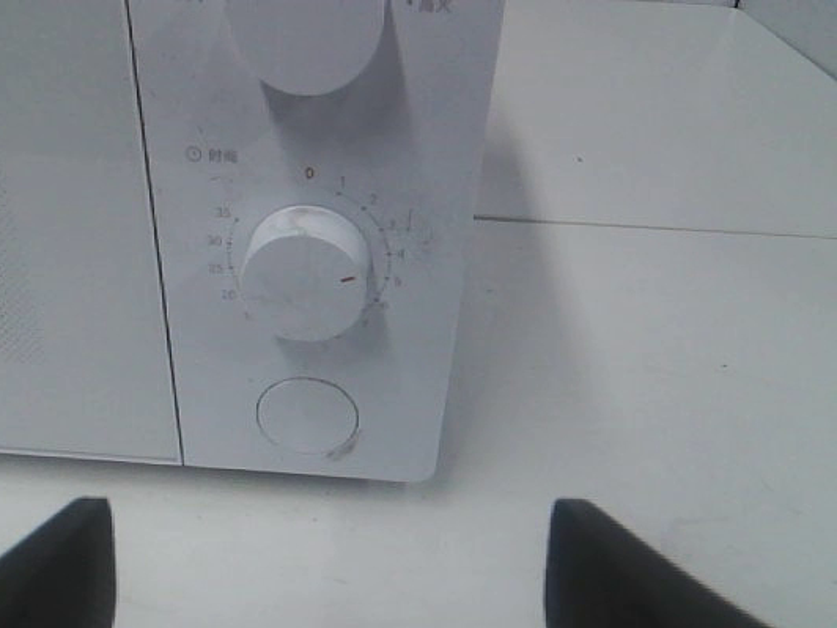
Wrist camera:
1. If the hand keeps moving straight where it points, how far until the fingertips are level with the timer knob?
Something like 11.2 centimeters.
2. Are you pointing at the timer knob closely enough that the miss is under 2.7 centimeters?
Yes.
